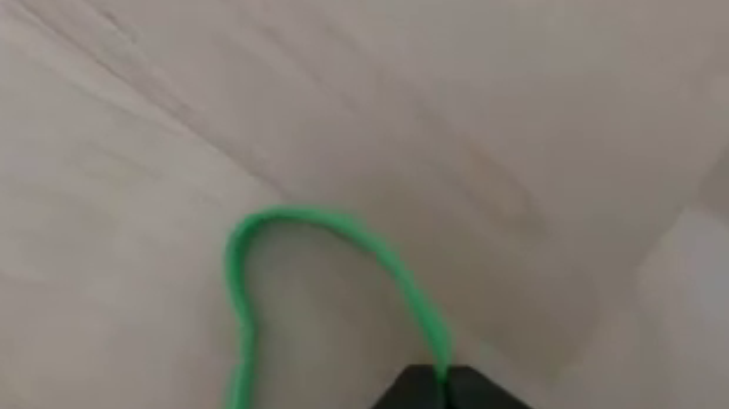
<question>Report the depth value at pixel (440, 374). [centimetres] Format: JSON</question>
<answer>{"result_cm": 10.1}</answer>
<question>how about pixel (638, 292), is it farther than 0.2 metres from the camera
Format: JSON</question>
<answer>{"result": false}</answer>
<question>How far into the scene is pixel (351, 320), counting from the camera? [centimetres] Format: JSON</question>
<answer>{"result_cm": 10.3}</answer>
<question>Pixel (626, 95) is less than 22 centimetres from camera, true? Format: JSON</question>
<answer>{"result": true}</answer>
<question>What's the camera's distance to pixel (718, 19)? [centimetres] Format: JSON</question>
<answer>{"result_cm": 10.2}</answer>
